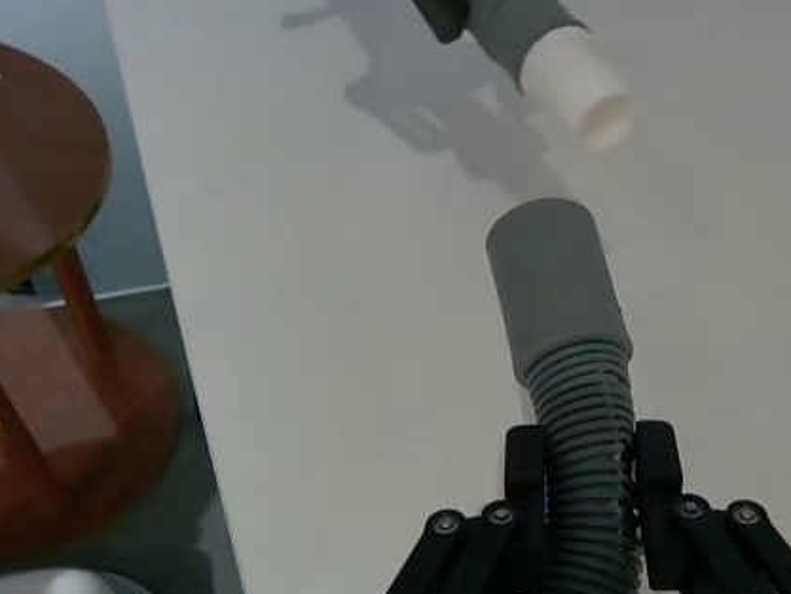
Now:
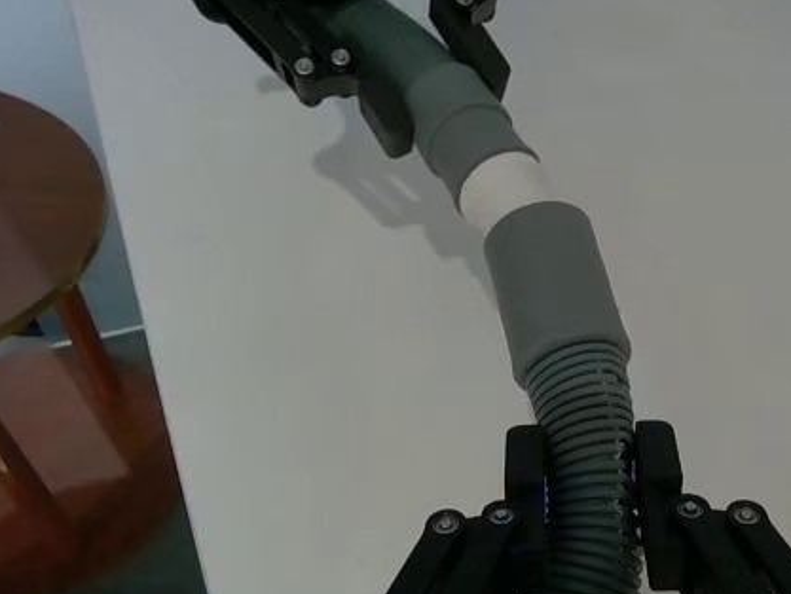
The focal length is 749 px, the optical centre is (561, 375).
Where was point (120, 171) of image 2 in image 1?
[143, 129]
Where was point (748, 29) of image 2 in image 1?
[761, 21]
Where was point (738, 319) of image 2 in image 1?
[742, 301]
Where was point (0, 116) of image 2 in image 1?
[4, 69]
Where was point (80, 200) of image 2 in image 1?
[84, 158]
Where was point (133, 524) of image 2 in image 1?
[123, 486]
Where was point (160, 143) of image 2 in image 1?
[183, 103]
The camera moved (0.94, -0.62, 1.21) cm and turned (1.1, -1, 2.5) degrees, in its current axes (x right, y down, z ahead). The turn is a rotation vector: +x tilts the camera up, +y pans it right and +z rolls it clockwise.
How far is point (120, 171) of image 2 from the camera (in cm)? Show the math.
Match in image 1: (143, 129)
Lens distortion: small
Without the rotation = (143, 129) rotated by (-1.1, 1, -2.5) degrees = (153, 165)
Parallax in x = 153 - 120 = 33 px
Pixels from centre = 153 - 561 = -408 px
Depth = (focal length · move right - pixels from centre · move ahead) / parallax = (749 · 0.94 - (-408) · 1.21) / 33 = (704.06 - (-493.68)) / 33 = 1197.74 / 33 = 36.3 cm
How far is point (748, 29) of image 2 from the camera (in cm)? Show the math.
Match in image 1: (761, 21)
Lens distortion: small
Without the rotation = (761, 21) rotated by (-1.1, 1, -2.5) degrees = (758, 28)
Parallax in x = 758 - 748 = 10 px
Pixels from centre = 758 - 561 = 197 px
Depth = (focal length · move right - pixels from centre · move ahead) / parallax = (749 · 0.94 - 197 · 1.21) / 10 = (704.06 - 238.37) / 10 = 465.69 / 10 = 46.6 cm
